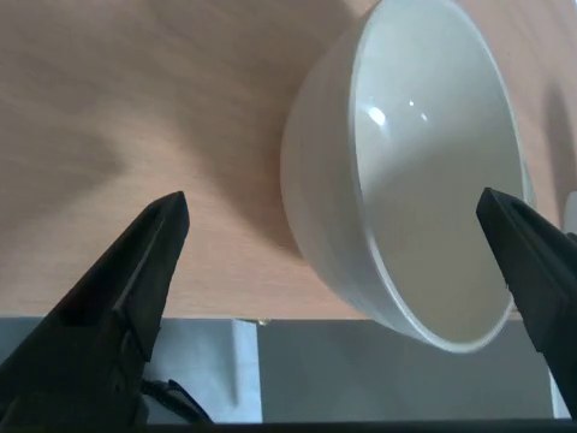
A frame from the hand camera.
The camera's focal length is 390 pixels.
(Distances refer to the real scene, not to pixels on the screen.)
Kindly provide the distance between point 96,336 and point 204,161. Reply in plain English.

Between point 96,336 and point 204,161, the distance is 8.8 cm.

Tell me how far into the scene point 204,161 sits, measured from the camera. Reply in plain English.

The distance from the camera to point 204,161 is 15.0 cm.

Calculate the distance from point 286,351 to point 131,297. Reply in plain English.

In the real scene, point 286,351 and point 131,297 are separated by 81.9 cm, point to point.

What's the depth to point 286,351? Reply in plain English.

Judging by eye, point 286,351 is 85.1 cm from the camera.

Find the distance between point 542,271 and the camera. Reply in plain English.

In this image, the depth of point 542,271 is roughly 8.7 cm.

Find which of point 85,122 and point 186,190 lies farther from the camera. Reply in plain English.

When point 85,122 and point 186,190 are compared by camera distance, the farther is point 186,190.

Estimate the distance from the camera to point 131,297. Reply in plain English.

Point 131,297 lies at roughly 8.2 cm from the camera.

